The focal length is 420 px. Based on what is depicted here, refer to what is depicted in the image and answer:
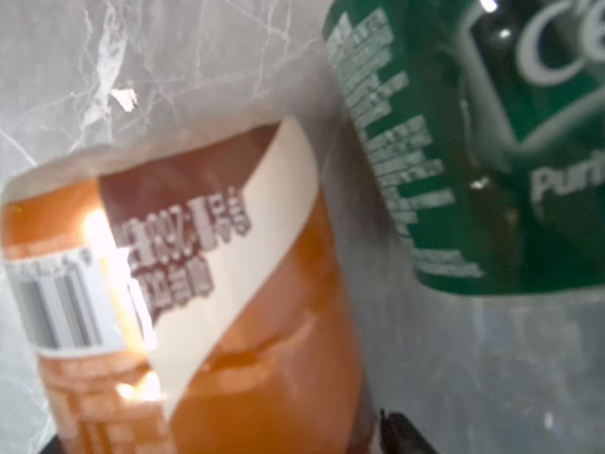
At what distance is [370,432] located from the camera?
0.08m

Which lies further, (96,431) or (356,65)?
(356,65)

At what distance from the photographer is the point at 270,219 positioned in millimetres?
61

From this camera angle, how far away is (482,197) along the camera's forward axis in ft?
0.23

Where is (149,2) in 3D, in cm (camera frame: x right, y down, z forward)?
(-4.4, -6.0, 11.2)

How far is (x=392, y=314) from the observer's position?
0.409 ft

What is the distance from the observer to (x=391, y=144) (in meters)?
0.08

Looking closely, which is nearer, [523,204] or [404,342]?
[523,204]

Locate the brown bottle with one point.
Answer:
[190, 285]

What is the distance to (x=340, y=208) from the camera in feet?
0.40

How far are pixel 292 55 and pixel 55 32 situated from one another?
68 millimetres

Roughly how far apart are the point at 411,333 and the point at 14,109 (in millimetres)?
127

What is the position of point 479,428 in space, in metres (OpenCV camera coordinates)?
(0.046, 0.051, 0.129)

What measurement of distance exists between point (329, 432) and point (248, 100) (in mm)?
81

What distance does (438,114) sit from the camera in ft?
0.23

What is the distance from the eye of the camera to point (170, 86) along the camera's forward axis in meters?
0.11

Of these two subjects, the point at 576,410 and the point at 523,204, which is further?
the point at 576,410

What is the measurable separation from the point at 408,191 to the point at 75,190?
0.06 metres
